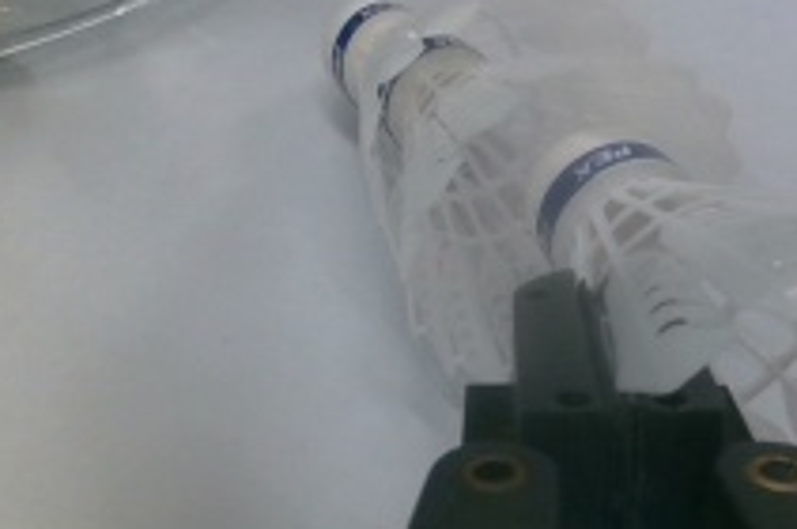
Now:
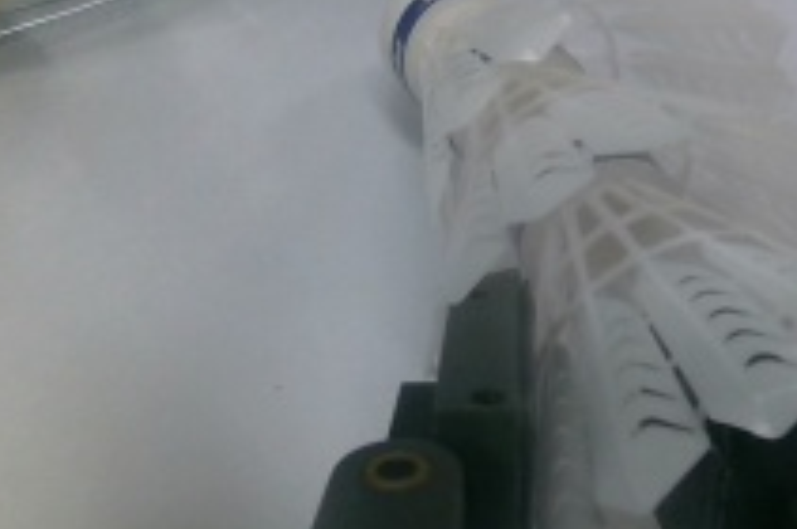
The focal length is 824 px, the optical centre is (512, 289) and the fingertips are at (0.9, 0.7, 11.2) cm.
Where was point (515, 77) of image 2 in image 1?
[426, 77]
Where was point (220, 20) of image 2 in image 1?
[184, 44]
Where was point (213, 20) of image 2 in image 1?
[177, 44]
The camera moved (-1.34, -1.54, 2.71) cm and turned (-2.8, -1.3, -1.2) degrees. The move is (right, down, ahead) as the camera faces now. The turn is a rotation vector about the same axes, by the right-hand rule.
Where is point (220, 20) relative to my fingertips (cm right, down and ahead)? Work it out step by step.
In image 1: (184, 44)
Lens distortion: small
Corrected for the turn = (184, 44) rotated by (2.8, 1.3, 1.2) degrees = (206, -5)
Parallax in y = -5 − 20 = -25 px
Pixels from centre = -5 − 289 = -294 px
Depth = (focal length × move down − pixels from centre × move ahead) / parallax = (824 × (-1.54) − (-294) × 2.71) / (-25) = (-1268.96 − (-796.74)) / (-25) = -472.22 / (-25) = 18.9 cm
Right of the camera = (x − centre x) × depth / focal length = (220 − 512) × 18.9 / 824 = -6.7 cm
Down from the camera = (y − centre y) × depth / focal length = (20 − 289) × 18.9 / 824 = -6.2 cm
From the fingertips = (right, down, depth) − fingertips = (-6.7, -6.2, 18.9) − (0.9, 0.7, 11.2) = (-7.6, -6.9, 7.7) cm
Between the fingers? no
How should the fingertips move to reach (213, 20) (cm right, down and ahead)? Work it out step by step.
In image 1: (177, 44)
Lens distortion: small
Corrected for the turn = (177, 44) rotated by (2.8, 1.3, 1.2) degrees = (199, -5)
Parallax in y = -5 − 20 = -25 px
Pixels from centre = -5 − 289 = -294 px
Depth = (focal length × move down − pixels from centre × move ahead) / parallax = (824 × (-1.54) − (-294) × 2.71) / (-25) = (-1268.96 − (-796.74)) / (-25) = -472.22 / (-25) = 18.9 cm
Right of the camera = (x − centre x) × depth / focal length = (213 − 512) × 18.9 / 824 = -6.9 cm
Down from the camera = (y − centre y) × depth / focal length = (20 − 289) × 18.9 / 824 = -6.2 cm
From the fingertips = (right, down, depth) − fingertips = (-6.9, -6.2, 18.9) − (0.9, 0.7, 11.2) = (-7.8, -6.9, 7.7) cm
Between the fingers? no
